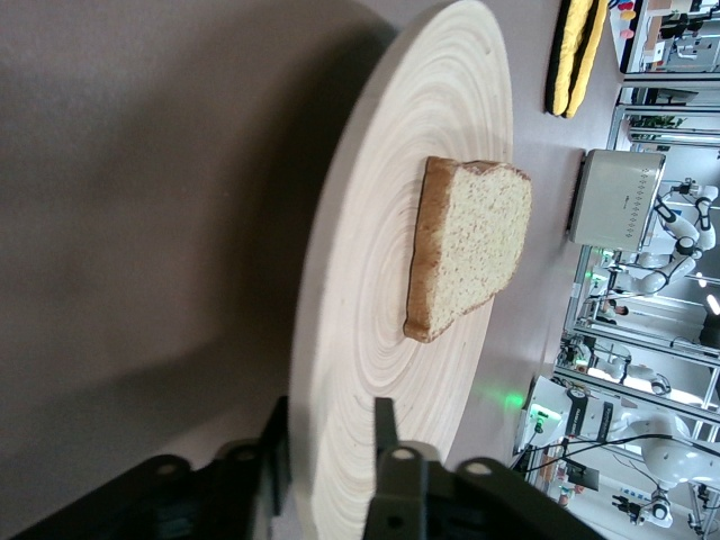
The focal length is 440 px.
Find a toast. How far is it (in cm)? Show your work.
Location: (473, 253)
Endpoints: (457, 319), (481, 161)
Span in pixels = √((481 − 457)² + (319 − 161)²) = 160 px
Real span ≈ 10.4 cm
Distance = focal length × real span / span in pixels = 440 × 10.4 / 160 = 28.6 cm
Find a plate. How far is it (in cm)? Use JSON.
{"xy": [383, 169], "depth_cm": 19.9}
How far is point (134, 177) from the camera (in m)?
0.132
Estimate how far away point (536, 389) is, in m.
1.244
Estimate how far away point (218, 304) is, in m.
0.171
